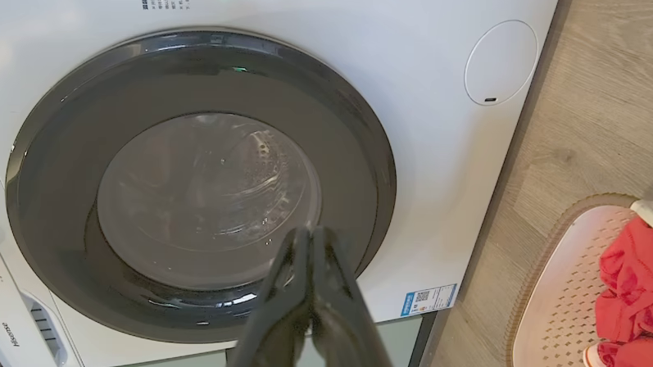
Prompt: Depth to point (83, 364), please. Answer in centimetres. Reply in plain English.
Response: 63.8 cm from the camera.

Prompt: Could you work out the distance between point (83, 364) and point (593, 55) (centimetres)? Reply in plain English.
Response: approx 86.9 cm

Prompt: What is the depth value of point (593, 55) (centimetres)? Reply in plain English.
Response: Estimated at 51.0 cm.

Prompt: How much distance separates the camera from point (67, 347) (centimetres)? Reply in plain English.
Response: Close to 61.1 cm.

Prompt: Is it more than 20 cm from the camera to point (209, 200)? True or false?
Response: true

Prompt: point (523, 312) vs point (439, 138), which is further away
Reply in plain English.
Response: point (439, 138)

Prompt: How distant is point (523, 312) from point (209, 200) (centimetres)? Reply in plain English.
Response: My estimate is 41.3 cm.

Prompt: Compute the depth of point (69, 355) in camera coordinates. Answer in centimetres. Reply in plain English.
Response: Close to 62.1 cm.

